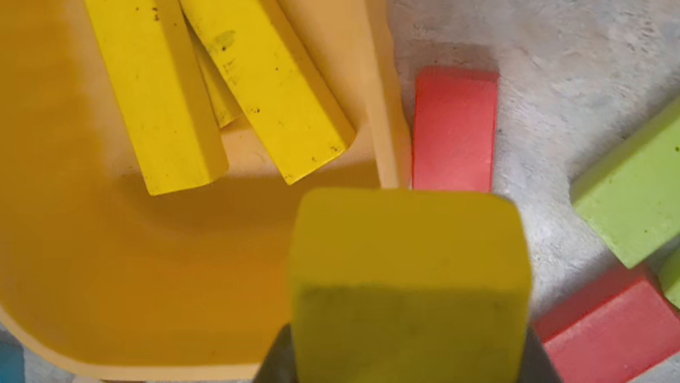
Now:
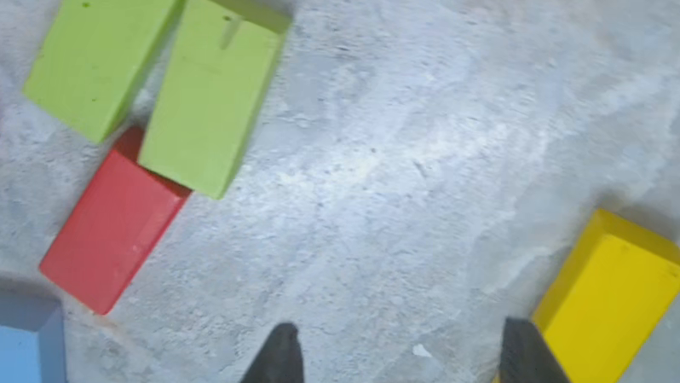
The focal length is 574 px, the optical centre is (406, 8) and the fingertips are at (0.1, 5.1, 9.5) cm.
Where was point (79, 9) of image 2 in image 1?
[669, 151]
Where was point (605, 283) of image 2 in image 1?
out of view
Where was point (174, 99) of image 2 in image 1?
out of view
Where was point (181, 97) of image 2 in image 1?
out of view
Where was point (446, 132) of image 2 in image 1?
out of view
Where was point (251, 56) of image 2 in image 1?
out of view
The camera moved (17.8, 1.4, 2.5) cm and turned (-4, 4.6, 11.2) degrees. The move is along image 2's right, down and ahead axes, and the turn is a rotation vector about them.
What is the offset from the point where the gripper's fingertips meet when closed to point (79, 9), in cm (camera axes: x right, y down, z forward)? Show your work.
Same point in image 1: (669, 151)
Lens distortion: small
Without the rotation = (669, 151) rotated by (4, -4.6, -11.2) degrees = (630, 59)
Parallax in x = 630 - 79 = 551 px
Pixels from centre = 630 - 406 = 224 px
Depth = (focal length * move right - pixels from centre * move ahead) / parallax = (574 * 17.8 - 224 * 2.5) / 551 = (10217.2 - 560) / 551 = 9657.2 / 551 = 17.5 cm
Right of the camera = (x - centre x) * depth / focal length = (79 - 406) * 17.5 / 574 = -10.0 cm
Down from the camera = (y - centre y) * depth / focal length = (9 - 8) * 17.5 / 574 = 0.0 cm
From the fingertips = (right, down, depth) - fingertips = (-10.0, 0.0, 17.5) - (0.1, 5.1, 9.5) = (-10.1, -5.1, 8.0) cm
Would closing now pinch that exact spot? no
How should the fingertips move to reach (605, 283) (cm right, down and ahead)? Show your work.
Same point in image 1: out of view, so can't triangulate
Depth ~ 18.2 cm
Right of the camera ~ 6.3 cm
Down from the camera ~ 8.1 cm
From the fingertips = (right, down, depth) - fingertips = (6.3, 8.1, 18.2) - (0.1, 5.1, 9.5) = (6.2, 3.0, 8.7) cm
Would closing now pinch that exact spot? no
